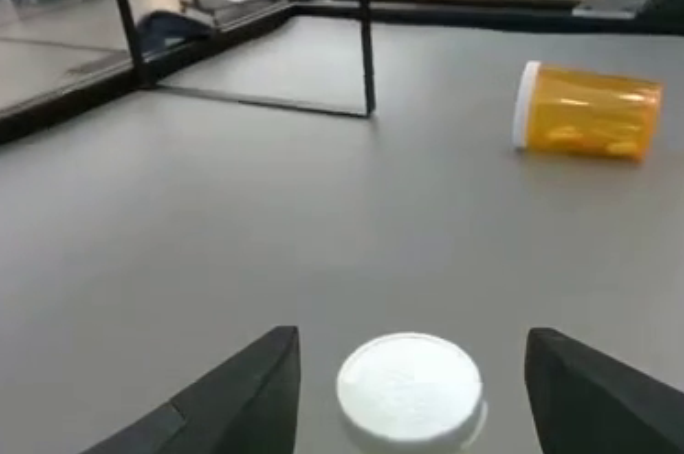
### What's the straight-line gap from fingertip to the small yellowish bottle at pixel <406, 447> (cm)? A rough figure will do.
Something like 2 cm.

